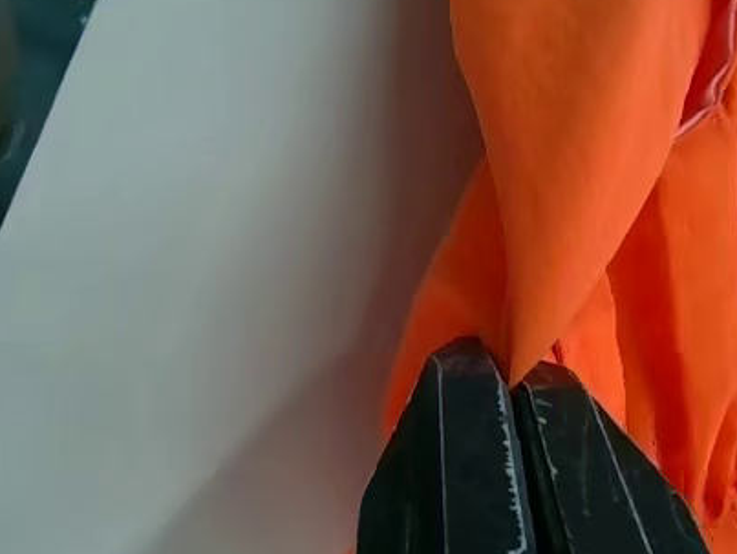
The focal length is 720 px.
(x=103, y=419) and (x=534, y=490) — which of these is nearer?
(x=534, y=490)

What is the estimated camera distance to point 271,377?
0.135 meters

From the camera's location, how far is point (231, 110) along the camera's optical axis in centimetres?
14.1

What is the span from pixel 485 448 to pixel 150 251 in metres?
0.085

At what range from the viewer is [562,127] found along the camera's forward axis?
0.312 feet

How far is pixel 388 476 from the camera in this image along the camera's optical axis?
6.6cm

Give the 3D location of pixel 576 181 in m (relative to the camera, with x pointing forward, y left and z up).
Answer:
(0.092, -0.027, 0.012)

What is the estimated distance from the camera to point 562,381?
0.250ft

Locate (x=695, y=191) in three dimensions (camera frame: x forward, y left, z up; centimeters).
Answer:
(13.9, -6.5, 1.7)

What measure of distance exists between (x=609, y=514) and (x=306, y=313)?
0.087 metres

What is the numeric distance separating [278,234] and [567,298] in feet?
0.221

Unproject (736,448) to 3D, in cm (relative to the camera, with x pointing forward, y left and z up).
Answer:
(14.5, -7.8, -3.6)

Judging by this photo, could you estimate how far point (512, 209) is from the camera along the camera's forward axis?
0.093 metres

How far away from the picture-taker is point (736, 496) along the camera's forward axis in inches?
5.82

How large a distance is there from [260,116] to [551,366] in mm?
86

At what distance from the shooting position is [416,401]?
0.240 feet

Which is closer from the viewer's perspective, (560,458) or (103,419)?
(560,458)

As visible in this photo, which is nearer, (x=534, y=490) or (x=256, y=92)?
(x=534, y=490)

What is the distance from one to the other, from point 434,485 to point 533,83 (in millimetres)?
60

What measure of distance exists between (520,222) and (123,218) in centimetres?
7.4

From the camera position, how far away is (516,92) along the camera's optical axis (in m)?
0.098
